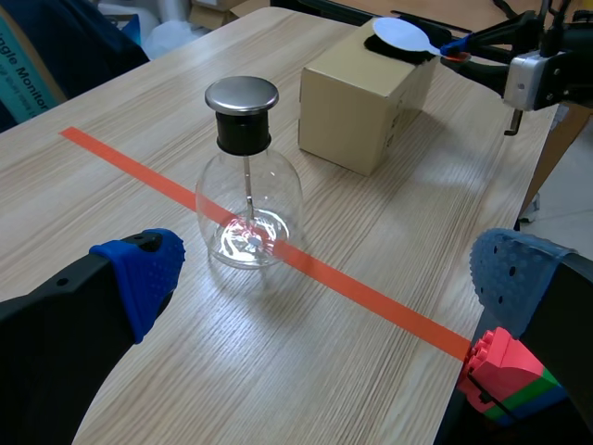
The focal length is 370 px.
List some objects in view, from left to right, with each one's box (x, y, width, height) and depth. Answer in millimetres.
1. orange tape strip: [60, 127, 411, 234]; 293 mm
2. white plastic bag: [143, 20, 65, 39]; 2095 mm
3. beige cardboard box: [189, 0, 81, 30]; 2126 mm
4. clear glass pump bottle: [196, 76, 106, 193]; 285 mm
5. beige cardboard box: [299, 21, 138, 154]; 363 mm
6. colorful toy brick: [458, 327, 108, 98]; 257 mm

